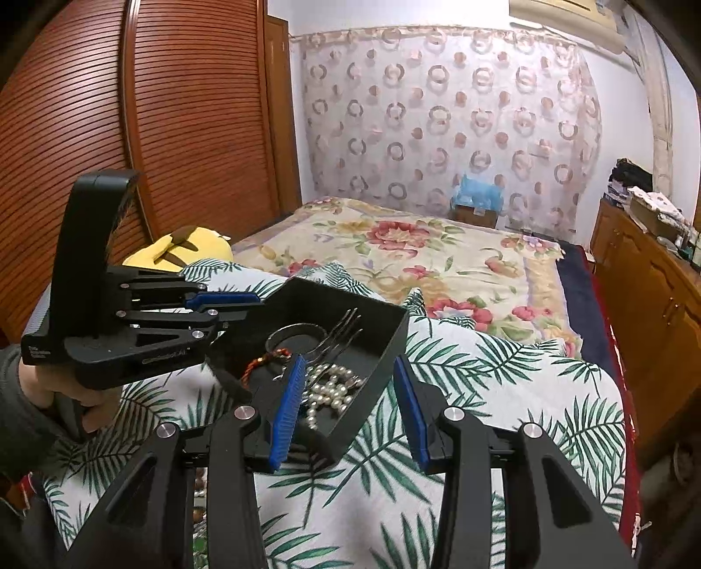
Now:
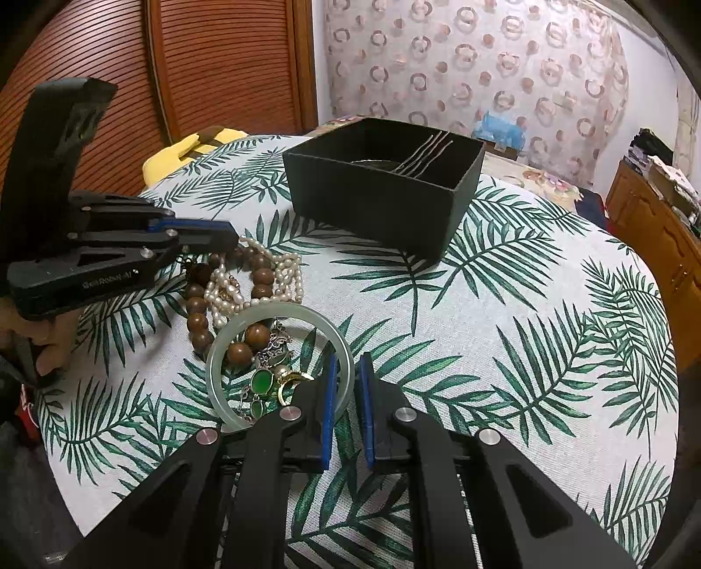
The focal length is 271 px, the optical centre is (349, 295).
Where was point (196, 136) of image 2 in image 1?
[170, 237]
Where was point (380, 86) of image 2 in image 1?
[358, 159]
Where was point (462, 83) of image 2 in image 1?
[437, 148]
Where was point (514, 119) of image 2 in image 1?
[491, 179]
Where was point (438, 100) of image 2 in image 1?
[416, 168]
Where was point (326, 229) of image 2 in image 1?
hidden
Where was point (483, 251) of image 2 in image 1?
[389, 442]
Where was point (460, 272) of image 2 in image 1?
[357, 471]
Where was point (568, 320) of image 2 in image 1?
hidden
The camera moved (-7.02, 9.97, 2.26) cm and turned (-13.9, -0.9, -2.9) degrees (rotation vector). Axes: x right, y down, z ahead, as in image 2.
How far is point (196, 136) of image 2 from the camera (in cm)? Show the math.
In image 1: (170, 237)
Lens distortion: too large to triangulate
Depth by eye ≈ 55.6 cm
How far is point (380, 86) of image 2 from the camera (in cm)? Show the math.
In image 1: (358, 159)
Lens distortion: too large to triangulate
Depth by eye ≈ 160.6 cm
